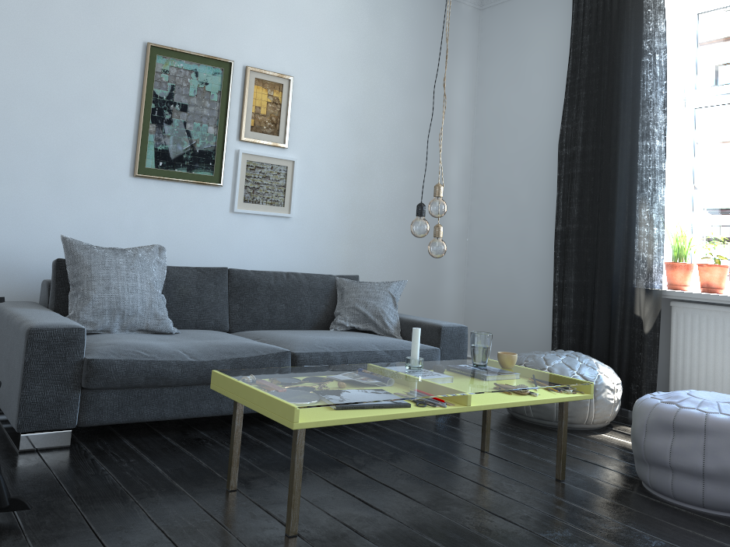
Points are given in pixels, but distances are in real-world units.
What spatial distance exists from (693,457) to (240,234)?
2.88 m

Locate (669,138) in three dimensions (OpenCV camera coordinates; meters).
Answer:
(2.06, -0.91, 4.54)

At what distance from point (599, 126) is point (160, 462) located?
3.36m

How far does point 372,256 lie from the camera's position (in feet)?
16.7

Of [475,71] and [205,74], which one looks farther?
[475,71]

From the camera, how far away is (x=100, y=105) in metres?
3.88

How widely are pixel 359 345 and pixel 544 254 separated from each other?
1.94 metres

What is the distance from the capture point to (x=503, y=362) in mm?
3042

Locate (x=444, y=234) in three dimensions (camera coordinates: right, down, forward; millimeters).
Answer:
(638, -313, 5477)

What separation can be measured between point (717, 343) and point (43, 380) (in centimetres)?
350

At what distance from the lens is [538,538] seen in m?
2.28

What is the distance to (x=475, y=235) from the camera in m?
5.55

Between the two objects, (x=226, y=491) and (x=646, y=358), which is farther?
(x=646, y=358)

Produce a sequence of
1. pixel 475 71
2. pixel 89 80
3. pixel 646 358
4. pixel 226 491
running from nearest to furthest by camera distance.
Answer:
pixel 226 491 < pixel 89 80 < pixel 646 358 < pixel 475 71

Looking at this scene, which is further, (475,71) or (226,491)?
(475,71)

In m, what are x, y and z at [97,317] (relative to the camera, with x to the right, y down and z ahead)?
(-1.26, 0.20, 3.29)

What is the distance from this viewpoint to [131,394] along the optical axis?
117 inches

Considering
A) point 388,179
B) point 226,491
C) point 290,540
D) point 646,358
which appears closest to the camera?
point 290,540

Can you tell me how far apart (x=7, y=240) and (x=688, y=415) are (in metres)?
3.36

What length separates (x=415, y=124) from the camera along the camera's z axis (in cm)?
524

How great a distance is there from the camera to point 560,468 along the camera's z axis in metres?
2.87

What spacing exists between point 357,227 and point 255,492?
274 centimetres

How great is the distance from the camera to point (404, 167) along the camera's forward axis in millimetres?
5199
